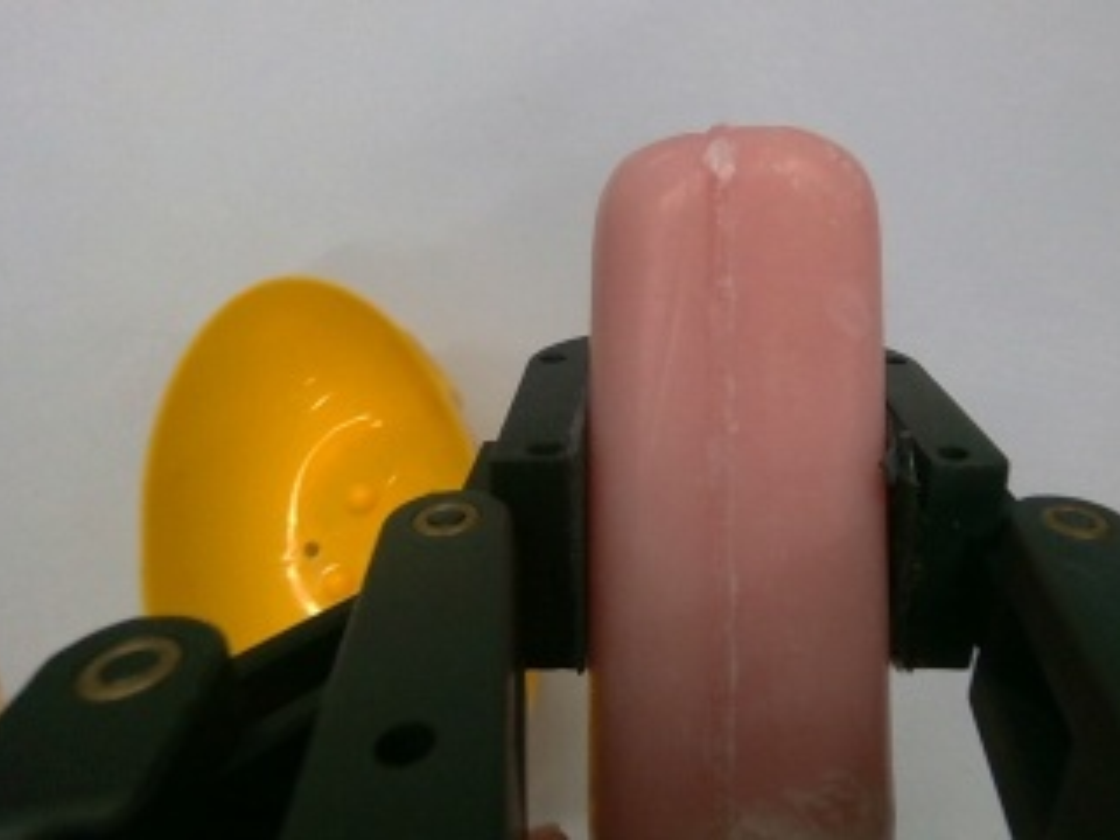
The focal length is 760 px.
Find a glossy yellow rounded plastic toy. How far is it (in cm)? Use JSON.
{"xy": [309, 432], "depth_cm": 18.6}
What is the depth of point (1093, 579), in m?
0.067
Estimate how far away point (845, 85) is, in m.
0.248
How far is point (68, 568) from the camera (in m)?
0.209
